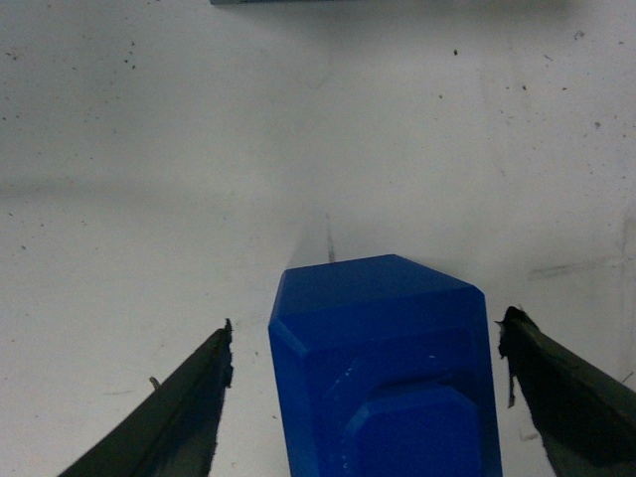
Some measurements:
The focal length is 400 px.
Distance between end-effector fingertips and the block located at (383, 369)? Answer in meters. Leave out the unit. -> 0.030
